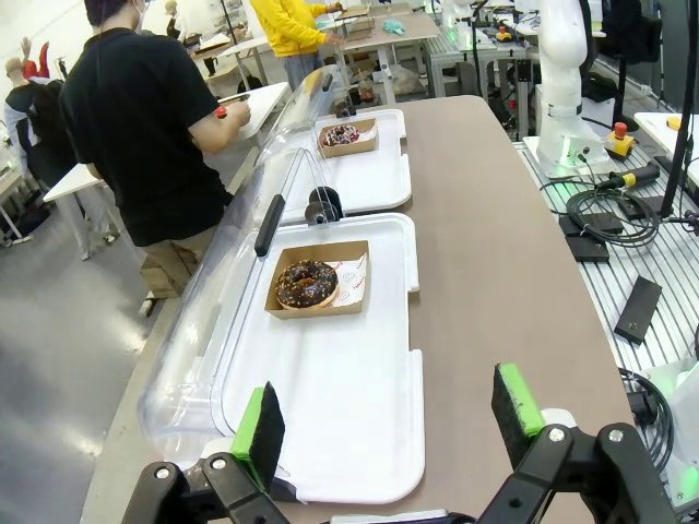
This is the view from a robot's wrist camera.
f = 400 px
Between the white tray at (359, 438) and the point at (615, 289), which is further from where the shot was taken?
The point at (615, 289).

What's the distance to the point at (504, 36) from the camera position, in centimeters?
Roughly 200.8 centimeters from the viewpoint.

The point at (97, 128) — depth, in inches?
About 28.3 inches from the camera.

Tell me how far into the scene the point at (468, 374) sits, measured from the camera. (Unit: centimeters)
It's roughly 44.7 centimeters from the lens.

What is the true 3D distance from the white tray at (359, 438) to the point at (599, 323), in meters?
Looks like 0.340 meters.

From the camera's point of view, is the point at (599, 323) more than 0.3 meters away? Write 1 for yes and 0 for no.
1

